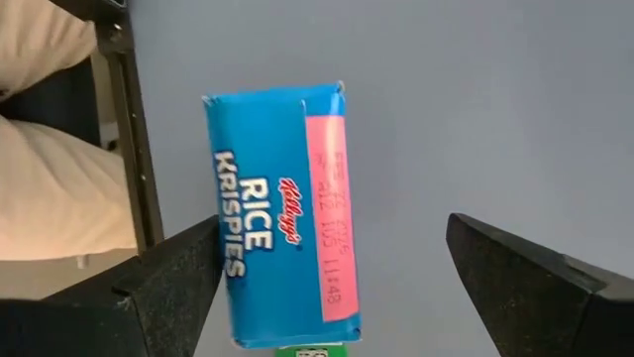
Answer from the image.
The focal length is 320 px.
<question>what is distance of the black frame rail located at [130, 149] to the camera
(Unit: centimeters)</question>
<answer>about 21.0 centimeters</answer>
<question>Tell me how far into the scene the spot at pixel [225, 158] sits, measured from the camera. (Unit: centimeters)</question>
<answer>about 8.6 centimeters</answer>
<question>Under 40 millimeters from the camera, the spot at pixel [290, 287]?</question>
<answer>no</answer>
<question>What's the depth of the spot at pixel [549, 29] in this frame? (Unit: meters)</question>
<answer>about 0.205 meters</answer>
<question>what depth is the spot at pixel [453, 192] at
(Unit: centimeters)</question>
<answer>about 20.8 centimeters</answer>
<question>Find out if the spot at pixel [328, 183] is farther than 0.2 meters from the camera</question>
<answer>no</answer>
